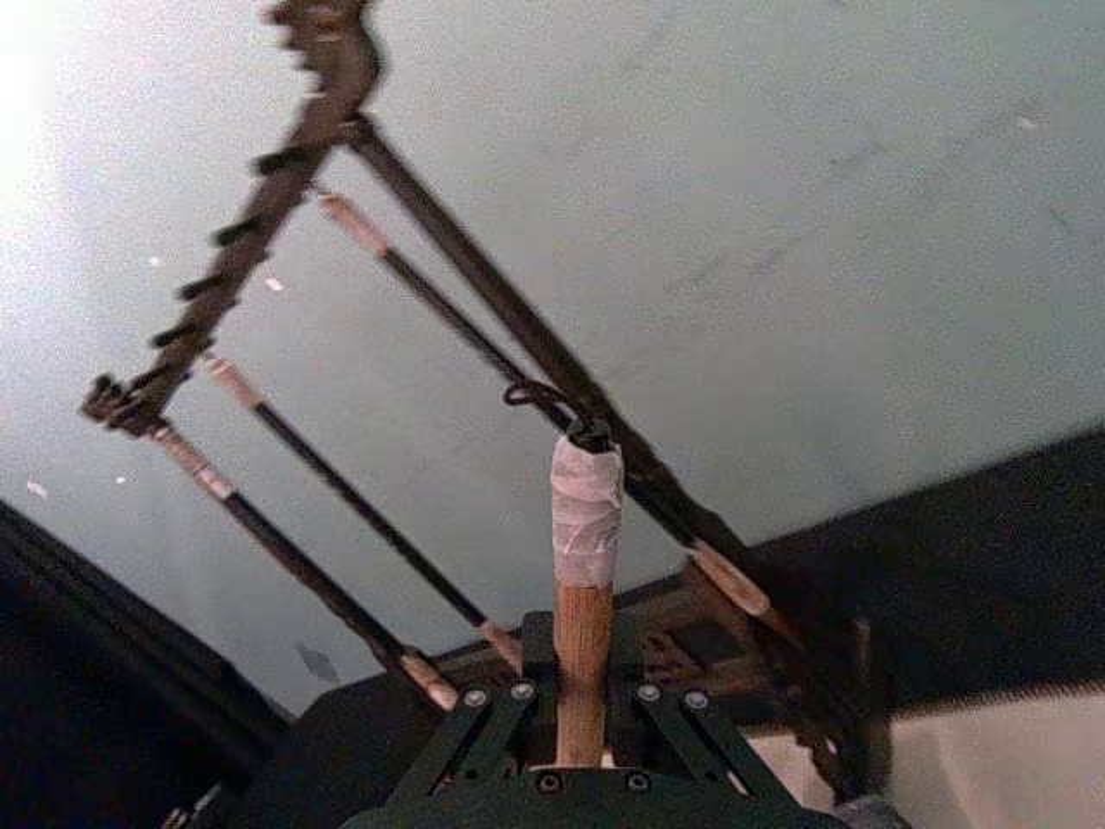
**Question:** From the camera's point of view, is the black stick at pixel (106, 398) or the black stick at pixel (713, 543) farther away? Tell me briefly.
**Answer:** It would be the black stick at pixel (106, 398).

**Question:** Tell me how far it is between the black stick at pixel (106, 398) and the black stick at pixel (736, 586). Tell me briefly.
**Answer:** They're about 35.3 cm apart.

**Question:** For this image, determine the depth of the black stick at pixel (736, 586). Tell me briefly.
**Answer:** Close to 25.5 cm.

